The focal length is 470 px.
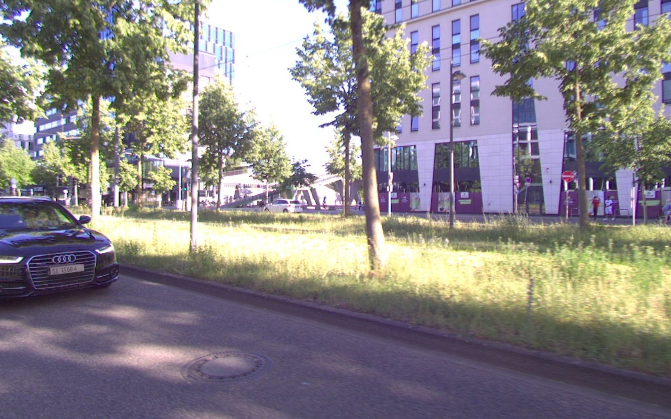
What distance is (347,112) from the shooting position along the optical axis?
2120 centimetres

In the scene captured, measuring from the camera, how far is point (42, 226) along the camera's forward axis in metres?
8.30

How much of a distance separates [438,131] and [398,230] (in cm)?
3126

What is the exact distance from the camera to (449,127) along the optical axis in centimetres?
4540

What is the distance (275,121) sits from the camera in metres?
42.8

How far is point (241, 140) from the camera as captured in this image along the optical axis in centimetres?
2777

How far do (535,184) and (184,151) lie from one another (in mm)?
29305

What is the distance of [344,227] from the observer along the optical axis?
1959 cm

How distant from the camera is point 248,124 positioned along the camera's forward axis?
2934 cm

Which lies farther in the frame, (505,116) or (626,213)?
(505,116)

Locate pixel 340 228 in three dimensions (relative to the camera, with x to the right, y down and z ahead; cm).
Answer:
(22, 76, 1913)

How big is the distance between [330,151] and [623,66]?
23.1m

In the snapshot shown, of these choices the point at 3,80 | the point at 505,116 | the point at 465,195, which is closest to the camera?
the point at 3,80

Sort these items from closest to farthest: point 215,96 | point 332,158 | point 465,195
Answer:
point 215,96 < point 332,158 < point 465,195

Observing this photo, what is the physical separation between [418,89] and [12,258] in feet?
57.0

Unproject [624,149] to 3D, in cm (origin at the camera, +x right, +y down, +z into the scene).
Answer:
(1429, -287, 2310)

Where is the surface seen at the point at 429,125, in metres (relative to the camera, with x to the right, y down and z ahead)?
(9.43, -8.20, 46.83)

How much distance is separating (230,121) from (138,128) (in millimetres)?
13739

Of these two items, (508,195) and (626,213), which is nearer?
(626,213)

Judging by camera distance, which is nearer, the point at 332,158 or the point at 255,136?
the point at 255,136

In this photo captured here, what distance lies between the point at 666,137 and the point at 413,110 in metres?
12.4

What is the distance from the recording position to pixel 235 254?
884 cm

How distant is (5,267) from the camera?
6813mm
